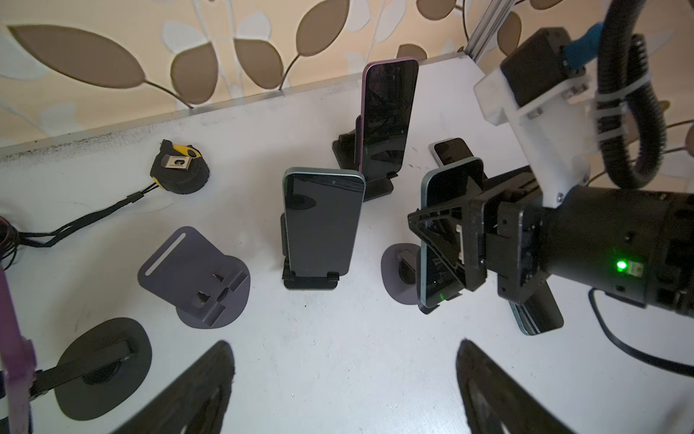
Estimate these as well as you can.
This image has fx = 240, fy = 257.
in this photo, which way does the teal-edged phone seen at (450, 183) have to slide to end up at the tape measure seen at (178, 169): right or left? -> Left
Starting at the teal-edged phone seen at (450, 183) in the picture, would you move down or up to reach the purple phone seen at (389, 116)? -> Up
The teal-edged phone seen at (450, 183) is fixed in place. Closer to the camera or farther from it: which way does the tape measure seen at (178, 169) have to go to reach it? -> Closer
Look at the purple phone seen at (389, 116): is the tape measure seen at (178, 169) to its left or its right in the photo? -> Left
Would advancing the gripper 41 cm along its pointing direction carry the fingertips beyond the point level with the purple phone seen at (389, 116)? -> Yep
